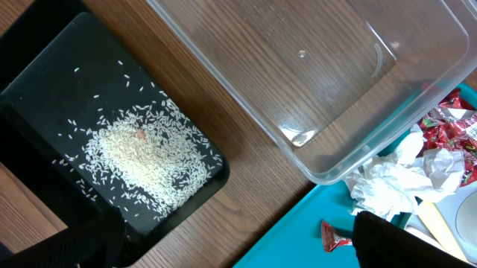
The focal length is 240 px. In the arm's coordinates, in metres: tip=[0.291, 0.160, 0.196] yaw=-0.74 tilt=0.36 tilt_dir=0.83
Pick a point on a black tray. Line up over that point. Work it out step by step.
Black tray: at (47, 97)
Where the gripper would land: (238, 145)
Gap right in the picture ≈ -0.232 m
Gap up in the picture ≈ 0.056 m
Picture right, in the arm's axes = (cos(yaw), sin(yaw)) = (cos(-0.74), sin(-0.74)) = (0.738, -0.674)
Picture up, in the arm's axes = (-sin(yaw), cos(yaw)) = (0.674, 0.738)
Move = gap right × picture right + gap up × picture up = -0.232 × (0.738, -0.674) + 0.056 × (0.674, 0.738) = (-0.133, 0.198) m
Target = tip + move = (0.291, 0.160) + (-0.133, 0.198) = (0.158, 0.358) m
Length of the move = √((-0.133)² + 0.198²) = 0.239 m
Lined up already (within 0.02 m)? 0.239 ≥ 0.02, so no
